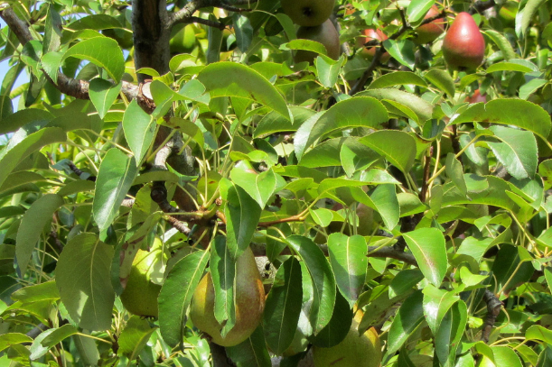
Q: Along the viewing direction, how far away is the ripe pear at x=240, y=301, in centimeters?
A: 103.7
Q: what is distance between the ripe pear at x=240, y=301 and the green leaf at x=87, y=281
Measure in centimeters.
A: 14.0
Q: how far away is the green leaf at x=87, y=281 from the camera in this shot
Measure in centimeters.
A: 107.8
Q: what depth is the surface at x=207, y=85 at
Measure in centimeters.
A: 100.6
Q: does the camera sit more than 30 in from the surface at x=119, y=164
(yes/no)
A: Yes.
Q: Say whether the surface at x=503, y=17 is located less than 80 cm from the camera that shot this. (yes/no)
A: No.
